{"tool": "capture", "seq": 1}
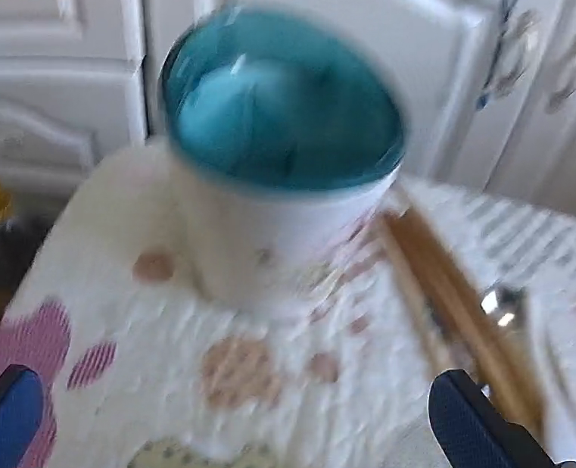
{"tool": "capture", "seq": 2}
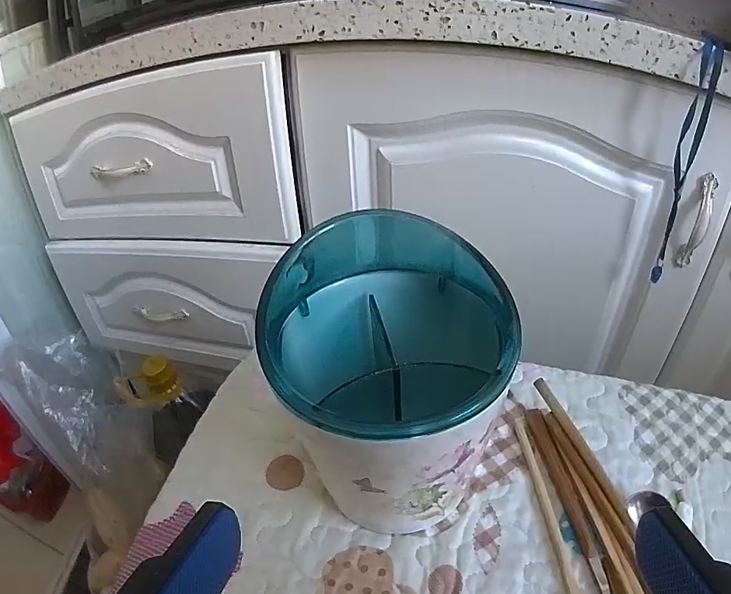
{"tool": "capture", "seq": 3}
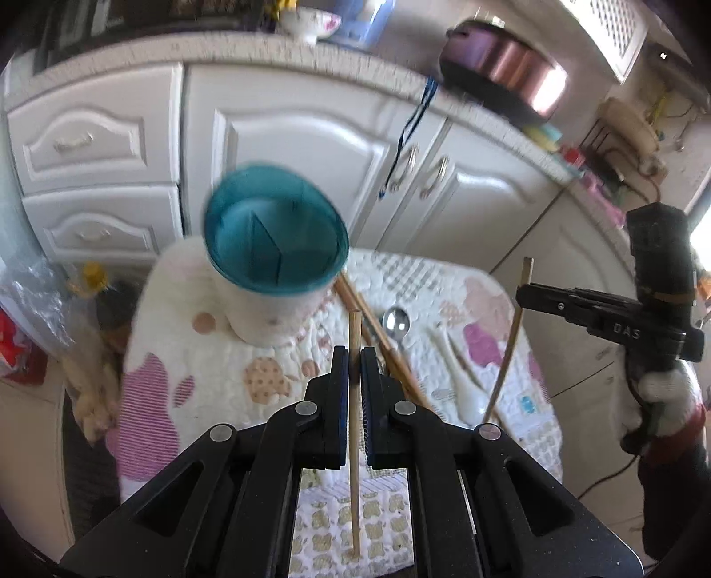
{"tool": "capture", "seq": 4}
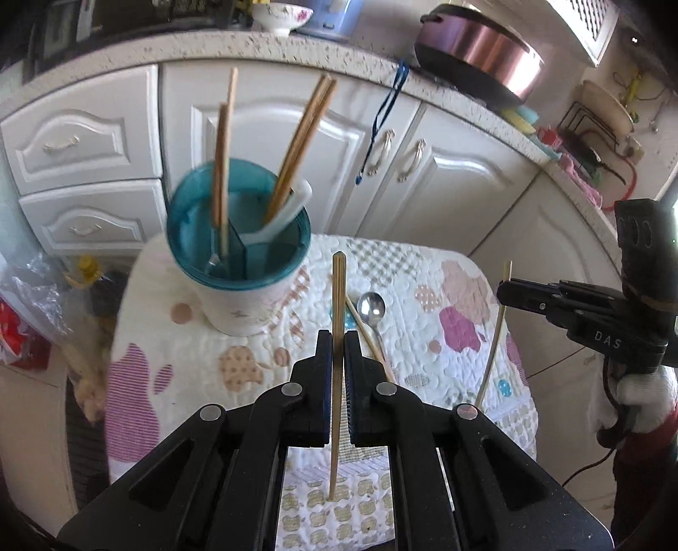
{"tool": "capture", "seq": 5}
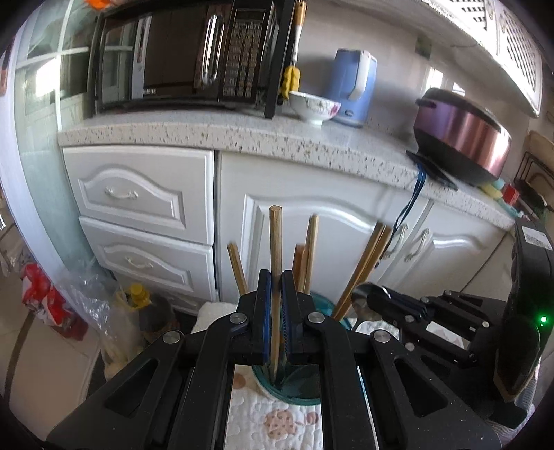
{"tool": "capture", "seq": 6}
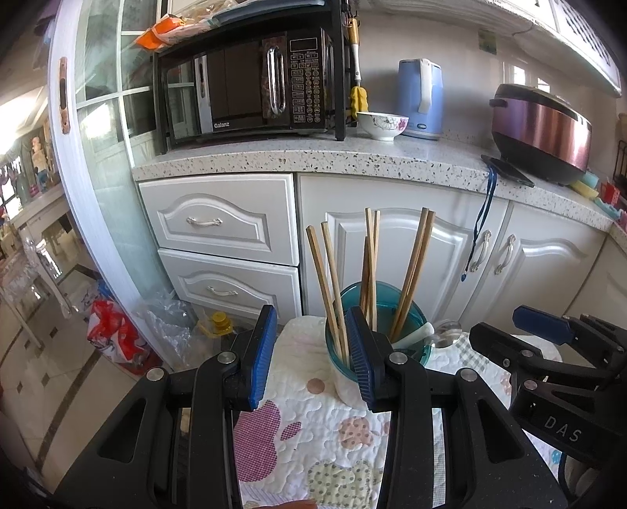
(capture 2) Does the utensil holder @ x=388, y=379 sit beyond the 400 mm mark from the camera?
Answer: no
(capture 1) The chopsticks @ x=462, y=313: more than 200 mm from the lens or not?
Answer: yes
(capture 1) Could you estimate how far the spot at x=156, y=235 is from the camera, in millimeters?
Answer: It's about 318 mm away.
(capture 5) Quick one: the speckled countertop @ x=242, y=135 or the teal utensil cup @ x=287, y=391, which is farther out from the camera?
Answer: I think the speckled countertop.
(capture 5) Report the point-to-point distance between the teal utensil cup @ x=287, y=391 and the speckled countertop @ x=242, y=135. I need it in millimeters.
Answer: I'd say 348 mm.
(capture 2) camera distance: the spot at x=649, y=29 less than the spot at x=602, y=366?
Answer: yes
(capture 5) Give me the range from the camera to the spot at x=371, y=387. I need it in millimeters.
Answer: Roughly 53 mm from the viewpoint.
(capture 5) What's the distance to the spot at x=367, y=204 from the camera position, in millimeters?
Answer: Estimated at 394 mm.
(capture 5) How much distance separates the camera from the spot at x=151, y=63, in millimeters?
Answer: Depth: 316 mm.
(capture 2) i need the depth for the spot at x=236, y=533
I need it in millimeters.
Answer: It's roughly 106 mm from the lens.
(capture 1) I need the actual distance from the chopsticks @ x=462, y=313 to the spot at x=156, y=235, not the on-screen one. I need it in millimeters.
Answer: approx 219 mm
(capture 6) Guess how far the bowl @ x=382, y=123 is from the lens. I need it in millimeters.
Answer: About 454 mm.
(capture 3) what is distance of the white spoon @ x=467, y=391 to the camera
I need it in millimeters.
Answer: Roughly 321 mm.
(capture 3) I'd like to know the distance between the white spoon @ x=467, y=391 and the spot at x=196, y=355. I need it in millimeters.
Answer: About 327 mm apart.
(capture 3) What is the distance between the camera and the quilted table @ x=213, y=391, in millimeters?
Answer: That's 228 mm.
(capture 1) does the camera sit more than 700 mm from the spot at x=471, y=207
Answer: no
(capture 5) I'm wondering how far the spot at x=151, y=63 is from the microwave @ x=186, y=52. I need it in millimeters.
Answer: Best guess: 97 mm.
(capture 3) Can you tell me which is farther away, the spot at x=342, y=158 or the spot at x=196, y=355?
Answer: The spot at x=342, y=158, by depth.
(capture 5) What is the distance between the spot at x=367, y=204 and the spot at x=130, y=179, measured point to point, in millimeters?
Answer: The distance is about 491 mm.
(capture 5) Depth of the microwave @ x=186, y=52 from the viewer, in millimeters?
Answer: About 303 mm from the camera.
